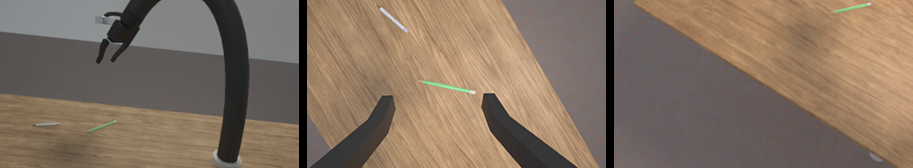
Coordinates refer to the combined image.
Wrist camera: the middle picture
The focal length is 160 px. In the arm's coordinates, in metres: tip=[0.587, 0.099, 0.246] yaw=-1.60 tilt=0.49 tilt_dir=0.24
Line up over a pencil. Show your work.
Pencil: pixel (448, 86)
Where the gripper would land: (453, 81)
Gap right in the picture: about -0.012 m
Gap up in the picture: about -0.011 m
Picture right, in the arm's axes = (cos(yaw), sin(yaw)) = (cos(-1.60), sin(-1.60)) = (-0.029, -1.000)
Picture up, in the arm's axes = (-sin(yaw), cos(yaw)) = (1.000, -0.029)
Move = gap right * picture right + gap up * picture up = -0.012 * (-0.029, -1.000) + (-0.011) * (1.000, -0.029) = (-0.011, 0.012) m
Goal = tip + move = (0.587, 0.099) + (-0.011, 0.012) = (0.576, 0.111) m
Length of the move = sqrt((-0.011)^2 + 0.012^2) = 0.016 m
Lined up before moving (within 0.02 m)? 0.016 < 0.02, so yes
